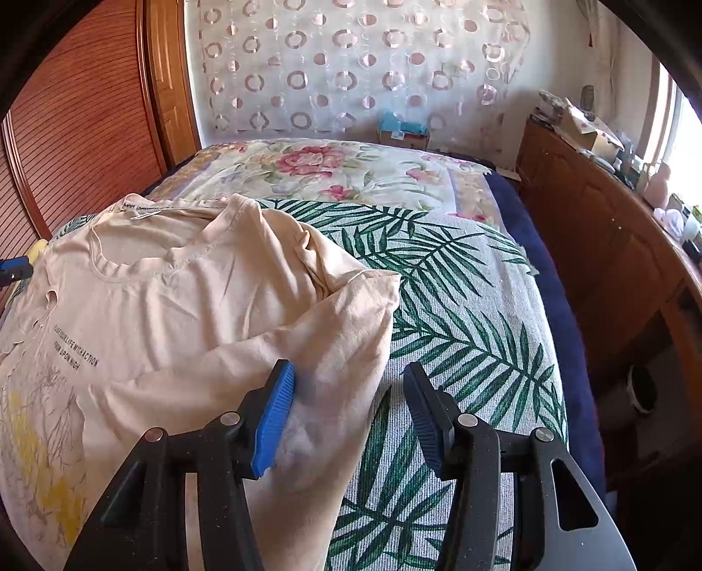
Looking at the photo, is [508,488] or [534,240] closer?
[508,488]

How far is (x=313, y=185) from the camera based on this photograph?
0.794 m

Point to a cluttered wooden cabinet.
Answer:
[592,229]

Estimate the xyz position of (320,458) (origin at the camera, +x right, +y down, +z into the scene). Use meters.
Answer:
(-0.012, 0.064, 0.097)

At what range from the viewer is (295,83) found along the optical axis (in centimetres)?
133.5

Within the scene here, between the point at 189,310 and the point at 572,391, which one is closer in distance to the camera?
the point at 189,310

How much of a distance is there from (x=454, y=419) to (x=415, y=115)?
1.869m

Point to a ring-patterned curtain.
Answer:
[351, 66]

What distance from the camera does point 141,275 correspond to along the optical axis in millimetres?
159

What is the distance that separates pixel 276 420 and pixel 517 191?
6.534 ft

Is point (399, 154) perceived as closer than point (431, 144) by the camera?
Yes

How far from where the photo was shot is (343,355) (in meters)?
0.120

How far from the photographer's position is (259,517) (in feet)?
0.265

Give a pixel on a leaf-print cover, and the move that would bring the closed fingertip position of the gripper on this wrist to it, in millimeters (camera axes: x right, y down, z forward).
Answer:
(461, 316), offset (69, -26, 30)

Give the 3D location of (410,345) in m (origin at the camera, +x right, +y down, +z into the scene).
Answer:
(0.034, 0.025, 0.146)

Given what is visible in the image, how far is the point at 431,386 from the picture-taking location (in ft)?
0.306

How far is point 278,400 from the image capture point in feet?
0.302

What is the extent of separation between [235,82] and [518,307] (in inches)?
83.19

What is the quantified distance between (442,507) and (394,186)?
0.858 m

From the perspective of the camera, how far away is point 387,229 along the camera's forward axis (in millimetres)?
215
